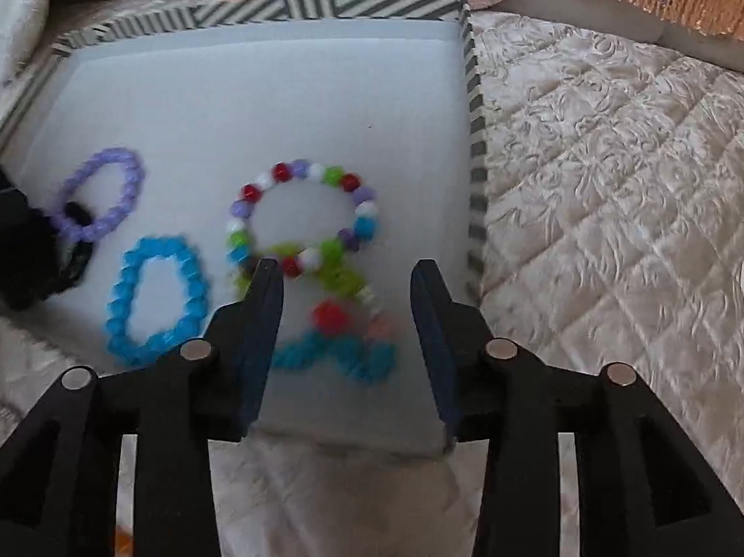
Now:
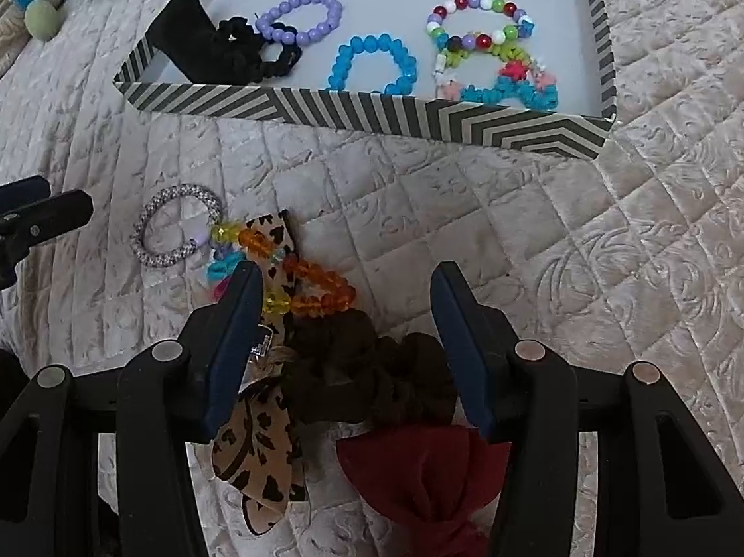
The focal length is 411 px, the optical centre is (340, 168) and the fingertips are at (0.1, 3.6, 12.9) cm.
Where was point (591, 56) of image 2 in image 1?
[460, 266]
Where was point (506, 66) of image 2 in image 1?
[321, 308]
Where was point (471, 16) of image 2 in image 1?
[291, 198]
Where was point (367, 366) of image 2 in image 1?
out of view
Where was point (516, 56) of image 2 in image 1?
[339, 287]
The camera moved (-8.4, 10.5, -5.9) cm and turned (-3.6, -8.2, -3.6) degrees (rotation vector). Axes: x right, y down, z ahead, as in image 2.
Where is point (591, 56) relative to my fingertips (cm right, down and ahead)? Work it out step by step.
In image 1: (460, 266)
Lens distortion: too large to triangulate
Depth ≈ 20.5 cm
Right of the camera ≈ 15.0 cm
Down from the camera ≈ -6.7 cm
From the fingertips = (right, down, depth) - fingertips = (15.0, -6.7, 20.5) - (0.1, 3.6, 12.9) = (14.9, -10.3, 7.6) cm
Between the fingers? no
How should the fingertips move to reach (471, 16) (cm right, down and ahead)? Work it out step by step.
In image 1: (291, 198)
Lens distortion: too large to triangulate
Depth ≈ 25.6 cm
Right of the camera ≈ 8.9 cm
Down from the camera ≈ -10.4 cm
From the fingertips = (right, down, depth) - fingertips = (8.9, -10.4, 25.6) - (0.1, 3.6, 12.9) = (8.8, -14.0, 12.7) cm
Between the fingers? no
